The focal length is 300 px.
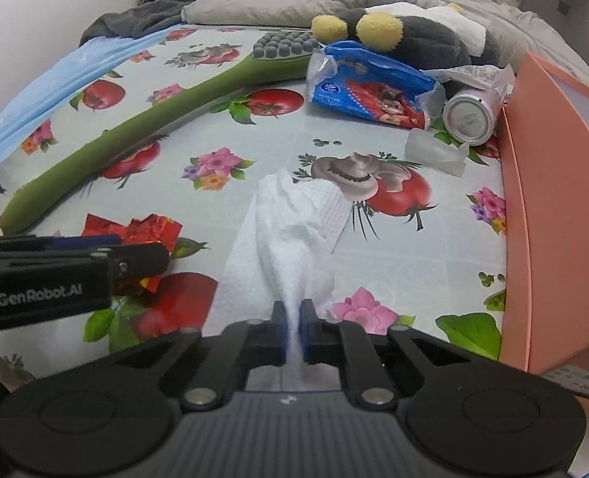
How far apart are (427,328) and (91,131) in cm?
40.1

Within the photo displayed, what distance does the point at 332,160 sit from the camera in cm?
25.9

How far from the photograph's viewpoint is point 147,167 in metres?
0.253

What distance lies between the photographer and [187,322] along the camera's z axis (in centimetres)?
16.9

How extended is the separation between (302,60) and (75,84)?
0.400 m

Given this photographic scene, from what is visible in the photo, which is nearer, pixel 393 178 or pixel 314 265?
pixel 314 265

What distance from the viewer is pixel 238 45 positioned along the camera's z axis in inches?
16.86

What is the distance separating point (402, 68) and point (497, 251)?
218mm

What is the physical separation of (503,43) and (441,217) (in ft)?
1.815

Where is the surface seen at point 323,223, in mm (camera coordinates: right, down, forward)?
(18, -10, 186)

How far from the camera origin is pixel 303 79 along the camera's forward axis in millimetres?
355

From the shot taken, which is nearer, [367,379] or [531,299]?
[367,379]

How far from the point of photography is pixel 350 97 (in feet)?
0.981

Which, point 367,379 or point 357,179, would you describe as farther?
point 357,179

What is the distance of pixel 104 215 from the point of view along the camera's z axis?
8.59 inches

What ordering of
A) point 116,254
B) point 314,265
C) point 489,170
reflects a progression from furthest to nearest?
point 489,170 > point 314,265 > point 116,254

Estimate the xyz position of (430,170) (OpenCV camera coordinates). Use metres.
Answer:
(0.127, -0.064, 0.257)

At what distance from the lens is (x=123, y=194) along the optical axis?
23.2 cm

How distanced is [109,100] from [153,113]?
141mm

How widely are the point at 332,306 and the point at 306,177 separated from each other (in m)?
0.117

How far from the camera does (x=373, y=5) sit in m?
0.451

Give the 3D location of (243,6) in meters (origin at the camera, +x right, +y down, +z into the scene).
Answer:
(-0.109, -0.507, 0.509)

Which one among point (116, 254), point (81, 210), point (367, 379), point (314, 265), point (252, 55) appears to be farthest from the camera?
point (252, 55)
